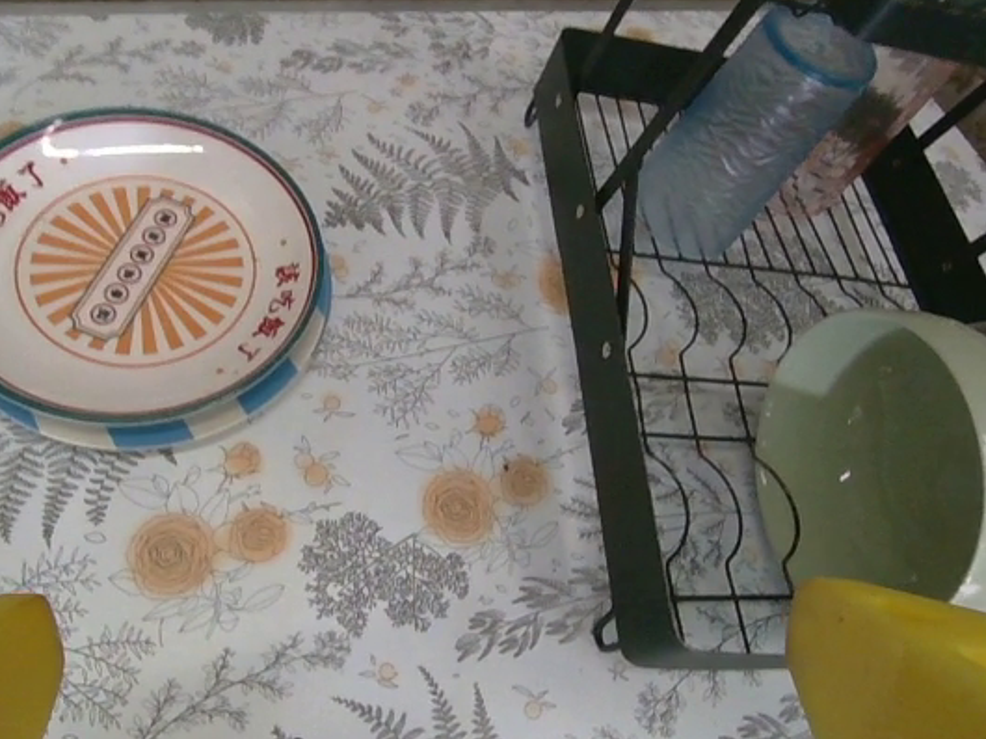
Suppose the bluish cup seen at 752,133 gets flicked horizontally so it leaves the picture as soon as possible. Does it go left or right? -> right
Suppose the bluish cup seen at 752,133 stays put and the gripper edges left from the camera's view. Does the gap between them shrink? -> no
